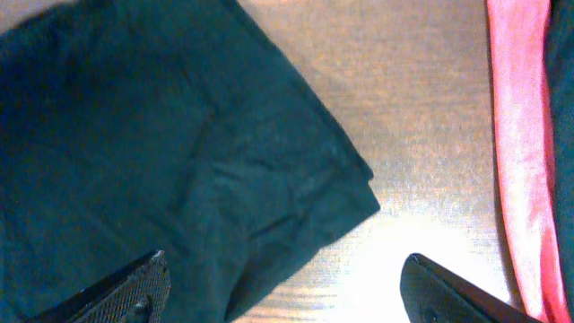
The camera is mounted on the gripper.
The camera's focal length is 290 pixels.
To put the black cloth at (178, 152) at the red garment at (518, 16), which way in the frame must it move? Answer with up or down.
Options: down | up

up

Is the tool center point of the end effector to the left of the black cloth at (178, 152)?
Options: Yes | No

No

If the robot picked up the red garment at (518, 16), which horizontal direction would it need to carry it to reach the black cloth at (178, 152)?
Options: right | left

left

